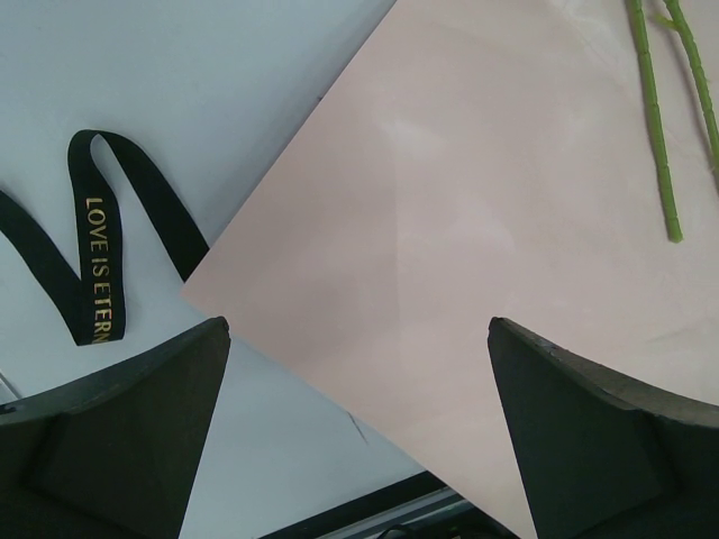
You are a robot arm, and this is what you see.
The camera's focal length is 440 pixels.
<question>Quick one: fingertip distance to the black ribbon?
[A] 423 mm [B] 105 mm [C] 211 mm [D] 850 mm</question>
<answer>C</answer>
